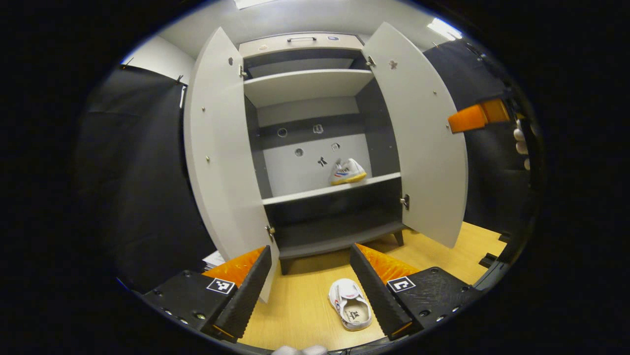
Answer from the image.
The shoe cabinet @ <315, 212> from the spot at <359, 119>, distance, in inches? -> 19.8
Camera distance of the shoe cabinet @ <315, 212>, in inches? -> 25.8
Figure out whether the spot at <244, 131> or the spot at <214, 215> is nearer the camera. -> spot at <214, 215>
